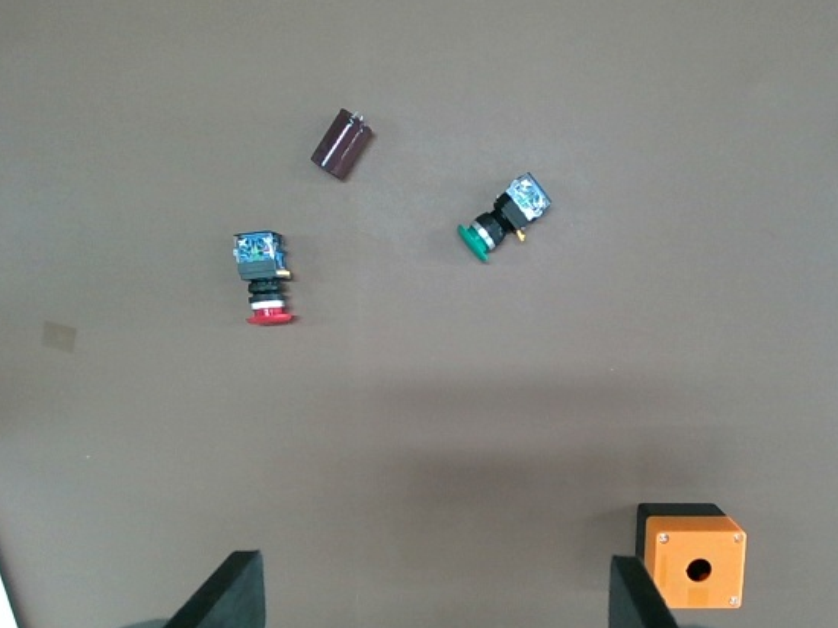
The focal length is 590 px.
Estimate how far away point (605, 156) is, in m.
0.513
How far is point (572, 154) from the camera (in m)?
0.513
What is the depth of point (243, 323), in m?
0.539
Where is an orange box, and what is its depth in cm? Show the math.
Pixel: (692, 547)
Edges: (691, 503), (691, 607)
Size in pixels = 607 - 503 = 104 px
Real size: about 9.2 cm
Depth = focal length * real size / size in pixels = 590 * 9.2 / 104 = 52.2 cm
